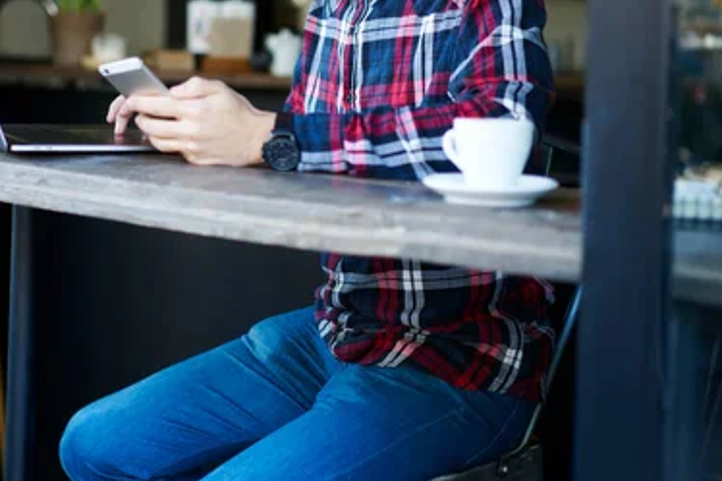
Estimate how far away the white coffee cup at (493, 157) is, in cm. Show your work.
Endpoints: (442, 144), (532, 144)
True span ≈ 8.8 cm
Span in the image = 532 - 442 = 90 px
Focal length ≈ 1510 px
Depth = focal length · true span / span in the image = 1510 · 8.8 / 90 = 147.6 cm
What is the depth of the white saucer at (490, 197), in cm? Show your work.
Endpoints: (423, 185), (558, 186)
True span ≈ 13.0 cm
Span in the image = √((558 - 423)² + (186 - 185)²) = 135 px
Depth = focal length · true span / span in the image = 1510 · 13.0 / 135 = 145.4 cm
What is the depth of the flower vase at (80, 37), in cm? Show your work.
Endpoints: (77, 9), (77, 66)
True span ≈ 18.1 cm
Span in the image = 66 - 9 = 57 px
Depth = focal length · true span / span in the image = 1510 · 18.1 / 57 = 479.5 cm
